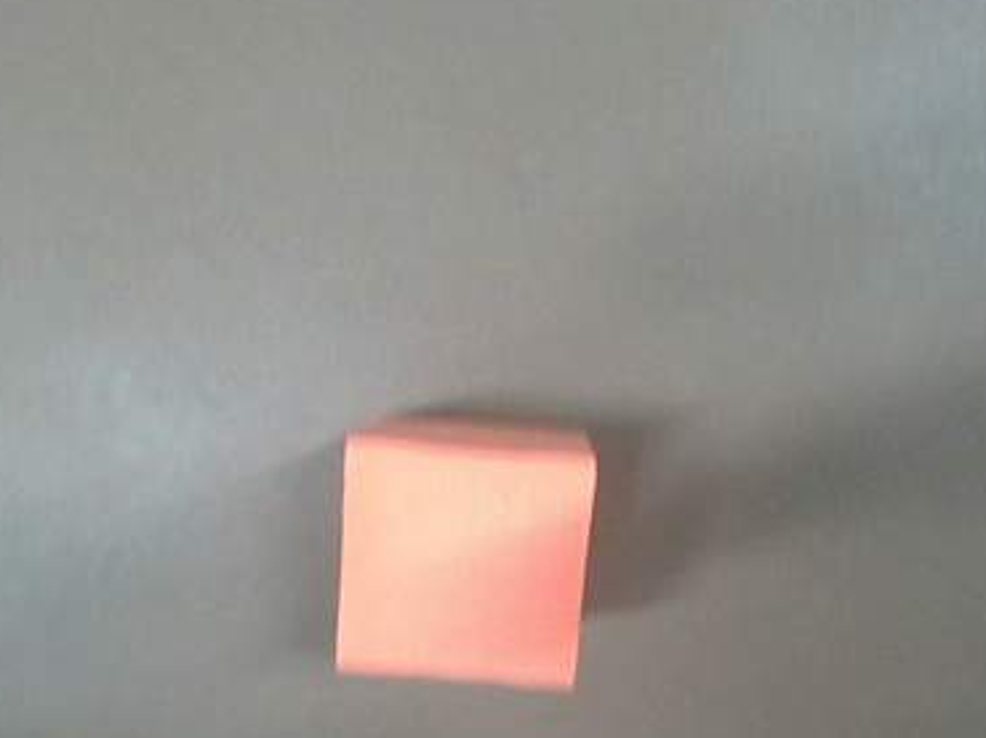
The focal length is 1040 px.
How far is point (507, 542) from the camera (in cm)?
25.7
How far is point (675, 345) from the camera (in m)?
0.303
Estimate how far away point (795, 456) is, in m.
0.306
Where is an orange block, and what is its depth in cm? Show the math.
Location: (462, 512)
Edge pixels: (343, 542), (585, 561)
Span in pixels = √((585 - 343)² + (561 - 542)²) = 243 px
Real span ≈ 6.1 cm
Distance = focal length × real span / span in pixels = 1040 × 6.1 / 243 = 26.1 cm
